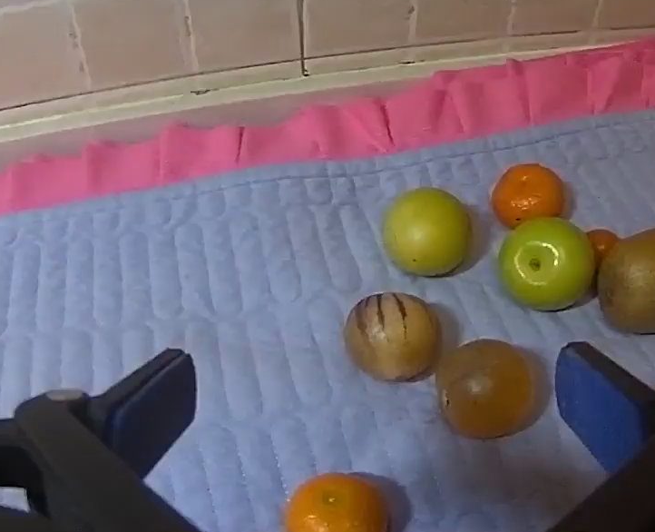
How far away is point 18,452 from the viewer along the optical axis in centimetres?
9.0

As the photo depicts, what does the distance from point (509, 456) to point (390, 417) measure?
0.057m

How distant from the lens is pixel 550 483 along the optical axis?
277 mm

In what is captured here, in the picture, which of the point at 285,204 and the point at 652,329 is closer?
the point at 652,329

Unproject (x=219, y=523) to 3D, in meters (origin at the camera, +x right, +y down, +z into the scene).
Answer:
(-0.047, 0.110, 0.272)

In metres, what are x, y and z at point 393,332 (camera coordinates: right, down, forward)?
(0.029, 0.029, 0.296)

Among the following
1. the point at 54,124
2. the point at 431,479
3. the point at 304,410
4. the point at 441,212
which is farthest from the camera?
the point at 54,124

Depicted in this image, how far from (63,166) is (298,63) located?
0.173 metres

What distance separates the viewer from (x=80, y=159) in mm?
407

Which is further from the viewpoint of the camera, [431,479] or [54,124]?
[54,124]

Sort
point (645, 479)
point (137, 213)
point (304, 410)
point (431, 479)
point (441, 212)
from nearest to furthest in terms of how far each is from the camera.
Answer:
1. point (645, 479)
2. point (431, 479)
3. point (304, 410)
4. point (441, 212)
5. point (137, 213)

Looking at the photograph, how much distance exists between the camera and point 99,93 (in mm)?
431

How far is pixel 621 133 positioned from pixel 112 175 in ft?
1.112

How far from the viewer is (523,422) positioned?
0.974 feet

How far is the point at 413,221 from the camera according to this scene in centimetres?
34.1

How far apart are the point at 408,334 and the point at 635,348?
0.125 meters

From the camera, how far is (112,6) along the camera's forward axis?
0.387m

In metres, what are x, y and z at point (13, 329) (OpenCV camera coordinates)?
(-0.164, 0.036, 0.326)

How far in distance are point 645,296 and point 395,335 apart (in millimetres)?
125

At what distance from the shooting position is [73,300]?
0.342 meters

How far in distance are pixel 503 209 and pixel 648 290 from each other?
0.325 ft

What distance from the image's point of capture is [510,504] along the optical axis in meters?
0.272

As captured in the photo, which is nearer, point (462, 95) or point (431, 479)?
point (431, 479)
